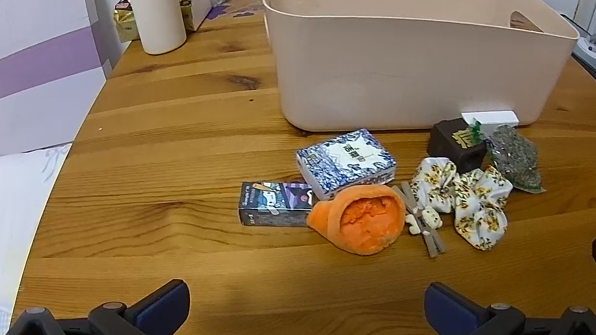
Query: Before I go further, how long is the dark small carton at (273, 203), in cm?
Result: About 4.9 centimeters.
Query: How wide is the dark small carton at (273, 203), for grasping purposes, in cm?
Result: About 3.1 centimeters.
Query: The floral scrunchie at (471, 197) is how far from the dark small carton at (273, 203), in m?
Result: About 0.136 meters.
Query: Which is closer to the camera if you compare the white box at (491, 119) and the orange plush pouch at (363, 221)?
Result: The orange plush pouch.
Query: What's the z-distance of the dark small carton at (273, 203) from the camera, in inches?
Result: About 9.2 inches.
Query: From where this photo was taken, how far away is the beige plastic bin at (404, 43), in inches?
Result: About 9.0 inches.
